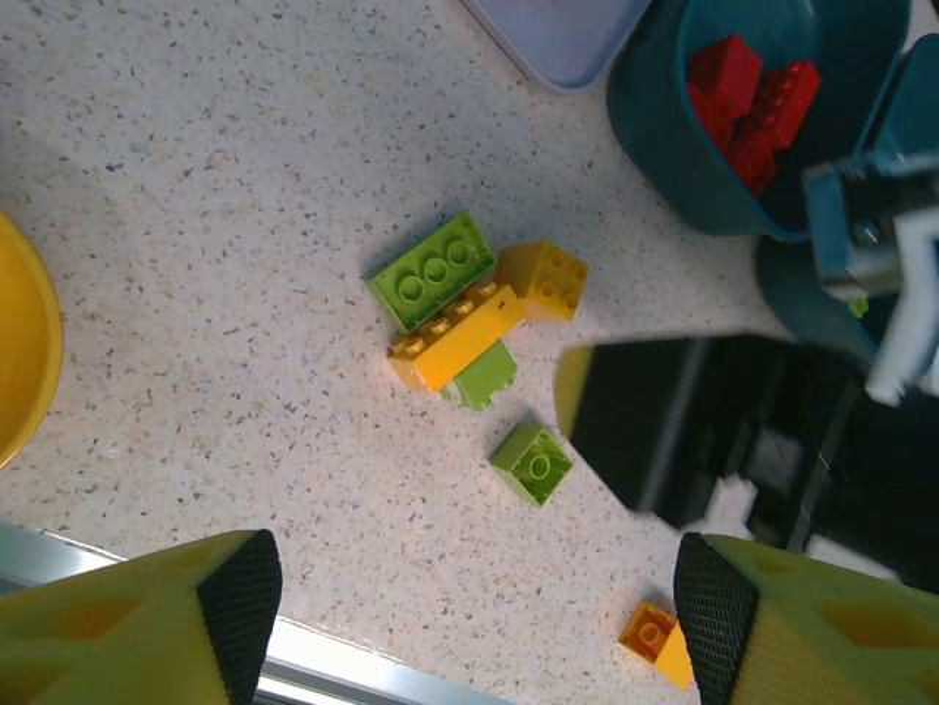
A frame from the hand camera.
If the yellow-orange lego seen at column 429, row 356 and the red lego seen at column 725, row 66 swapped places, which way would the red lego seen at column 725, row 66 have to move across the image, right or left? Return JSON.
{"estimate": "left"}
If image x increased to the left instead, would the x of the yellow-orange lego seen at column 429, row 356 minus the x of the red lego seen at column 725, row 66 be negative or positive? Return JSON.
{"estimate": "positive"}
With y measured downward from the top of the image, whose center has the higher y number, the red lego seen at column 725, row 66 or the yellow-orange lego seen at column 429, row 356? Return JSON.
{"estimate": "the yellow-orange lego"}
